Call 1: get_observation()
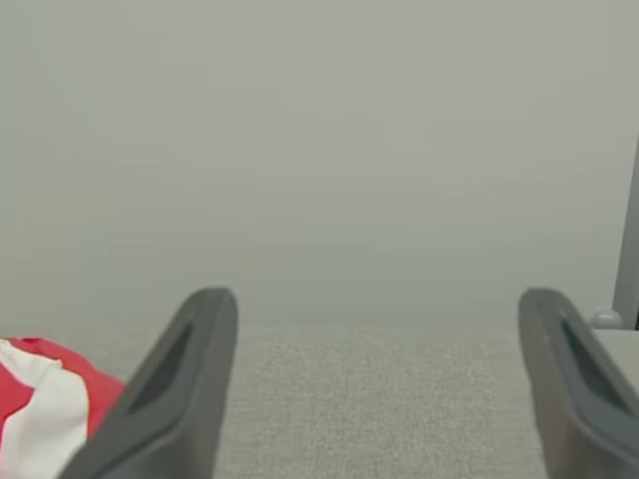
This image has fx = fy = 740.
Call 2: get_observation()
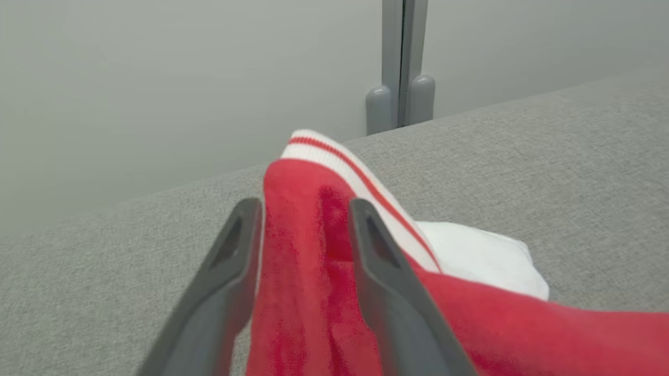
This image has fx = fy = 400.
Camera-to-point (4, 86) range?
about 43.6 cm
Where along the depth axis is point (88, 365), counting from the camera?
about 18.5 cm
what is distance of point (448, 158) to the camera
about 28.1 cm
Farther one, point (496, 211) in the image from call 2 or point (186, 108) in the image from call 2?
point (186, 108) in the image from call 2
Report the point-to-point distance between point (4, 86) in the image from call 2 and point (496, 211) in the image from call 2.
about 53.3 cm
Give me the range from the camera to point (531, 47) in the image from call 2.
about 59.9 cm
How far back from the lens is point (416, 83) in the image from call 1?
about 70.0 cm
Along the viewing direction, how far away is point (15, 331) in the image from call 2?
about 20.5 cm
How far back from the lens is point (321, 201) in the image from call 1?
about 75.3 cm
